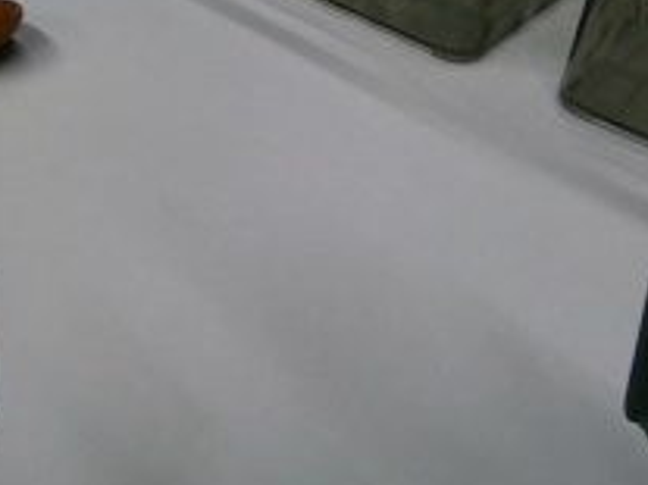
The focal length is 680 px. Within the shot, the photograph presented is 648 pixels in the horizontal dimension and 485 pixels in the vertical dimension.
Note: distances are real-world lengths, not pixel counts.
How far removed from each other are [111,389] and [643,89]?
0.17 m

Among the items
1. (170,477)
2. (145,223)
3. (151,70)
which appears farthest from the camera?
(151,70)

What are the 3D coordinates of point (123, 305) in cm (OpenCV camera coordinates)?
(-5.1, 1.6, 16.8)

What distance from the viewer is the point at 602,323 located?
0.537ft

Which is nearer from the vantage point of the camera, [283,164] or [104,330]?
[104,330]

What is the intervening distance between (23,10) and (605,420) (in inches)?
9.94

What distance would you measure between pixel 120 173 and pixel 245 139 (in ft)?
0.13

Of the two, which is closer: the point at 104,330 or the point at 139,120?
the point at 104,330

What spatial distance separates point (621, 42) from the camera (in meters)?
0.20

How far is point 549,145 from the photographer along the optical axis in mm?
205

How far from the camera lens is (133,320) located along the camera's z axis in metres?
0.17

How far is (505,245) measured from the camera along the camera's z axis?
0.589 feet

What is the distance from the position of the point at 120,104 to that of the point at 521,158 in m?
0.13

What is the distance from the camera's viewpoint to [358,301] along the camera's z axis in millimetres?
168

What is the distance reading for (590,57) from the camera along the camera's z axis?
20.8 centimetres

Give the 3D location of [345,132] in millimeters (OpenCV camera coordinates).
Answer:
(6, -34, 211)

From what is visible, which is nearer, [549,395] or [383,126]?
[549,395]

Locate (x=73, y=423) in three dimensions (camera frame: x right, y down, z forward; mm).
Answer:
(-56, 40, 146)

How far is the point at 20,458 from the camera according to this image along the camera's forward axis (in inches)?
5.54

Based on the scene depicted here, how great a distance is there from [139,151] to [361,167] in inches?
2.70

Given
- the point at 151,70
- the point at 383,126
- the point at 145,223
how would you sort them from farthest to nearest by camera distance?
the point at 151,70, the point at 383,126, the point at 145,223

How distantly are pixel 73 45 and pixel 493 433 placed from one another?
20.0 centimetres

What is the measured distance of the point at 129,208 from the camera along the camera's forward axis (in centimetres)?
19.0
